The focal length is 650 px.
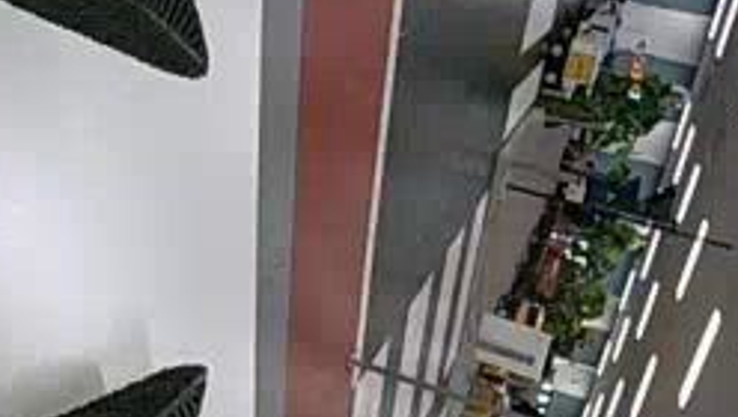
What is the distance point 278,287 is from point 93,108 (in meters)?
2.25

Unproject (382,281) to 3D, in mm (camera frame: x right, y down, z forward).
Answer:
(94, 445, 3950)

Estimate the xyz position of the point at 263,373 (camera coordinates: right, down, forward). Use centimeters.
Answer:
(-41.2, 66.2, 264.0)

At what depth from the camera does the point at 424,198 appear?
4372mm

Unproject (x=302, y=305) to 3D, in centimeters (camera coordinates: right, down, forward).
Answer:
(-27.7, 41.8, 283.2)

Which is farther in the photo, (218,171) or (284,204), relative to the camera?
(284,204)

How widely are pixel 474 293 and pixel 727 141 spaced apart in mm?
4331

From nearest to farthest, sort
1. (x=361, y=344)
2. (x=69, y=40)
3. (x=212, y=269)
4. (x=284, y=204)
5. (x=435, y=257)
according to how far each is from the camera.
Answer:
(x=69, y=40) < (x=212, y=269) < (x=284, y=204) < (x=361, y=344) < (x=435, y=257)

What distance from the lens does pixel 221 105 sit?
1.472 feet

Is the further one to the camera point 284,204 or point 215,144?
point 284,204

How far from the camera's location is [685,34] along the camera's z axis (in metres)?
13.90

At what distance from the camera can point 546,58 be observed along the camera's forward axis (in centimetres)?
869.9

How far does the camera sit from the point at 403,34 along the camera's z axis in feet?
10.28

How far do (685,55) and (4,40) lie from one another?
15.99 metres

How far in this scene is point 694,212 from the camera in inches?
369.17

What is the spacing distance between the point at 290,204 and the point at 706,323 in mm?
6130

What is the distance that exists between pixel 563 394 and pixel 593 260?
3072 millimetres

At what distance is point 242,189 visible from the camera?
50.3 cm

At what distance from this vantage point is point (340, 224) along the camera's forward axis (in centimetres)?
300.5

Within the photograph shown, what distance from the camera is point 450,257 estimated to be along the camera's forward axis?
581.3cm

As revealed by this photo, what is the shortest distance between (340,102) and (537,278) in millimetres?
9291

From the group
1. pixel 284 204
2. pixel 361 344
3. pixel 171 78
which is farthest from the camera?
pixel 361 344

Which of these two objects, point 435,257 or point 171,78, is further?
point 435,257
